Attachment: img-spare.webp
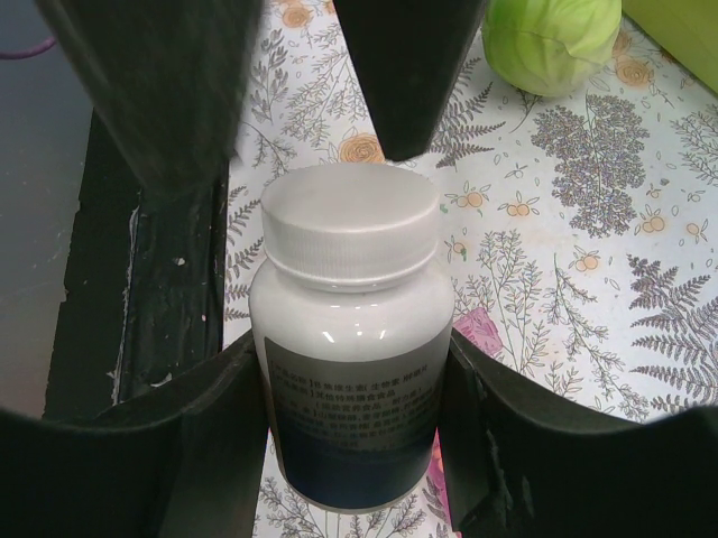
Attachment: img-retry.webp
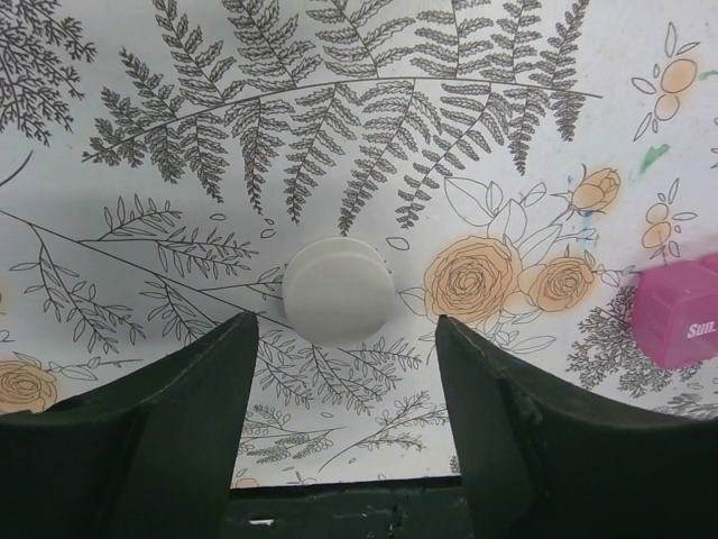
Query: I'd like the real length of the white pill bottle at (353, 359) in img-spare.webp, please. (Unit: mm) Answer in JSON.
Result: {"estimate_mm": 91}
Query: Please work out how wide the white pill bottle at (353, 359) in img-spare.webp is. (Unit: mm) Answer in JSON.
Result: {"estimate_mm": 45}
